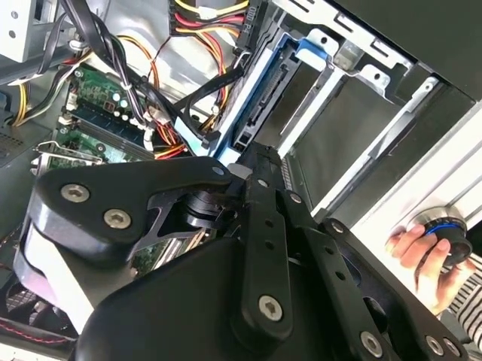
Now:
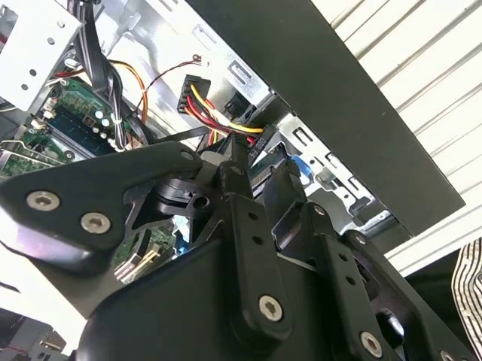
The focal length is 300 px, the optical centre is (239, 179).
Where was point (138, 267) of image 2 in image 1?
hidden
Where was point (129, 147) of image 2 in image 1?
[146, 115]
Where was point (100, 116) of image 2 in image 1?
[117, 98]
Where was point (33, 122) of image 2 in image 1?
[60, 119]
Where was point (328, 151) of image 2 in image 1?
[336, 11]
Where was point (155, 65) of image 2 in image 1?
[157, 34]
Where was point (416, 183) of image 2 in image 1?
[462, 21]
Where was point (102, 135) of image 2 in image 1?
[124, 118]
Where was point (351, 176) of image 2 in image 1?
[374, 38]
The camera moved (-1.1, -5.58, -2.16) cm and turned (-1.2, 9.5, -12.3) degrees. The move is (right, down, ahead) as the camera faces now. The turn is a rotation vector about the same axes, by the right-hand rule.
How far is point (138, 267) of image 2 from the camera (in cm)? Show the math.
In image 1: hidden, so can't triangulate
Depth ≈ 41.8 cm
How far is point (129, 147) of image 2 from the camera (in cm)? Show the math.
In image 1: (146, 115)
Lens distortion: small
With the camera's turn undone = (146, 115) rotated by (1.2, -9.5, 12.3) degrees = (106, 79)
Parallax in y = 79 - 147 = -68 px
Pixels from centre = 79 - 179 = -100 px
Depth = (focal length · move down - pixels from centre · move ahead) / parallax = (300 · (-5.58) - (-100) · (-2.16)) / (-68) = (-1674 - 216) / (-68) = -1890 / (-68) = 27.8 cm
